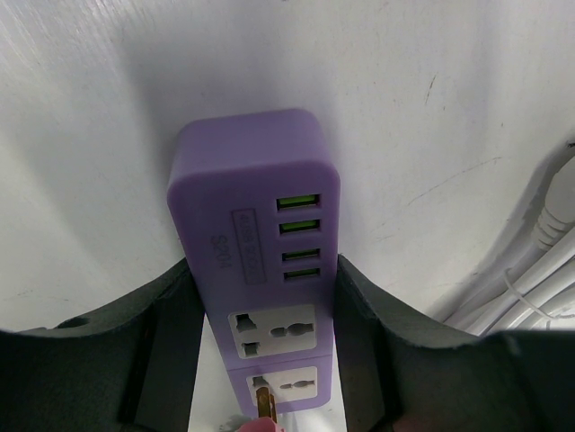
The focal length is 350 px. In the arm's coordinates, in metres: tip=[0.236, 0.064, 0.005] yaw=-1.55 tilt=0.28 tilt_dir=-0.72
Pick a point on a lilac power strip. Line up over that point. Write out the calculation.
Lilac power strip: pixel (254, 188)
Spot straight below the gripper: (272, 260)
Gap right in the image ~ -0.008 m
Gap up in the image ~ 0.056 m
Image right, in the arm's axes = (cos(yaw), sin(yaw)) = (cos(-1.55), sin(-1.55)) = (0.021, -1.000)
Image up, in the arm's axes = (-sin(yaw), cos(yaw)) = (1.000, 0.021)
Move = gap right * image right + gap up * image up = -0.008 * (0.021, -1.000) + 0.056 * (1.000, 0.021) = (0.056, 0.009) m
New position = tip + move = (0.236, 0.064) + (0.056, 0.009) = (0.292, 0.073) m
Length of the move = sqrt(0.056**2 + 0.009**2) = 0.057 m
Lined up before the move (within 0.02 m)? 0.057 >= 0.02, so no
